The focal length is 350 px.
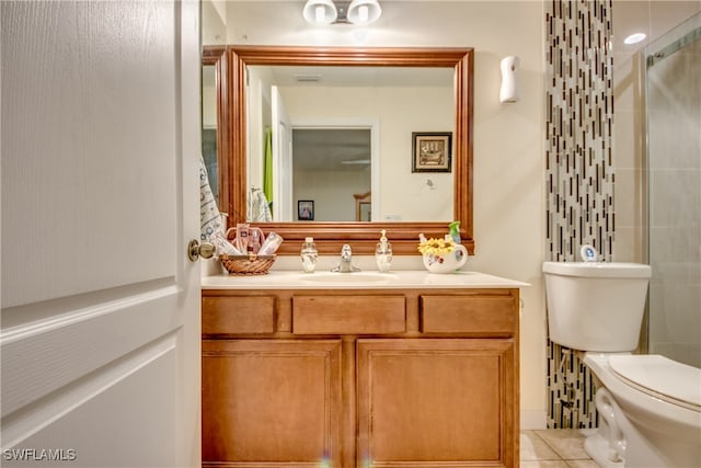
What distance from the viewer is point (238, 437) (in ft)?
4.08

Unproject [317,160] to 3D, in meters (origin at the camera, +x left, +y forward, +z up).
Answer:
(0.17, 1.78, 0.37)

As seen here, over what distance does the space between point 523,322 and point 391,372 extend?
0.91 metres

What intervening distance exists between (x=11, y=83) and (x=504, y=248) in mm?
1836

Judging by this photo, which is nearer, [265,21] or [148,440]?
[148,440]

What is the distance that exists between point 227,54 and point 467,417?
192 centimetres

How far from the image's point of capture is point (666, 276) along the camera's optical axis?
5.80 feet

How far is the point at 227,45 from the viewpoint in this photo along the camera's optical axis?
1.76 meters

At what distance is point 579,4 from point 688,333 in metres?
1.74

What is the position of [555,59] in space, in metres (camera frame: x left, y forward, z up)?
(-1.04, 1.79, 0.88)

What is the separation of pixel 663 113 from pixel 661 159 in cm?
23

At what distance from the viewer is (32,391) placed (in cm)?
48

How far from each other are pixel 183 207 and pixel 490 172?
4.85ft

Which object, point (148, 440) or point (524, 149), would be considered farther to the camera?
point (524, 149)

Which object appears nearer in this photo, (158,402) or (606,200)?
(158,402)

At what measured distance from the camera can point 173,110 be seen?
0.86m

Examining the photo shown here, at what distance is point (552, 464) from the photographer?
5.03 ft

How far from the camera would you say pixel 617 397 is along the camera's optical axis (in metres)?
1.30

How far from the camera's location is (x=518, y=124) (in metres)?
1.80

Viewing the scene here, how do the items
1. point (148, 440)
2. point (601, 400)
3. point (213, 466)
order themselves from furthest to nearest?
point (601, 400) → point (213, 466) → point (148, 440)

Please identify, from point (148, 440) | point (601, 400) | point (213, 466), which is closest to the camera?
point (148, 440)

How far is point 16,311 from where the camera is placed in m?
0.47

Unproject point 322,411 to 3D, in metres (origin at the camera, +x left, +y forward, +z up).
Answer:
(0.10, 1.25, -0.63)
